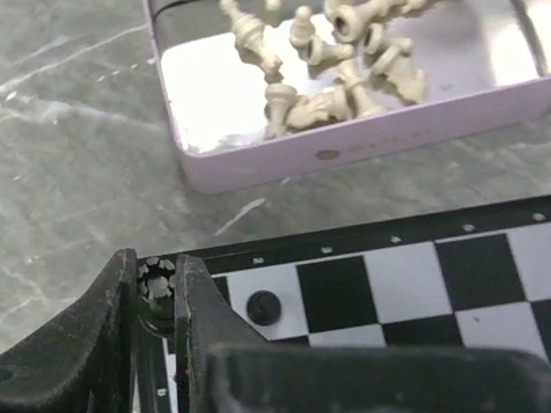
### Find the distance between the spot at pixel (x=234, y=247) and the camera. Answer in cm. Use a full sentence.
The distance between the lens and the spot at pixel (x=234, y=247) is 27.7 centimetres.

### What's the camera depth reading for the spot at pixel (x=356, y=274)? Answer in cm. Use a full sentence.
The spot at pixel (x=356, y=274) lies at roughly 27.5 centimetres from the camera.

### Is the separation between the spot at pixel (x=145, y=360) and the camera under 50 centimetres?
Yep

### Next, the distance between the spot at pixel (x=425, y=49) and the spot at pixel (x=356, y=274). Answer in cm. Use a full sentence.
A straight line from the spot at pixel (x=425, y=49) to the spot at pixel (x=356, y=274) would be 13.1 centimetres long.

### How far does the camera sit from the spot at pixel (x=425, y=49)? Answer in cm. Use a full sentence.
Looking through the camera, the spot at pixel (x=425, y=49) is about 32.4 centimetres away.

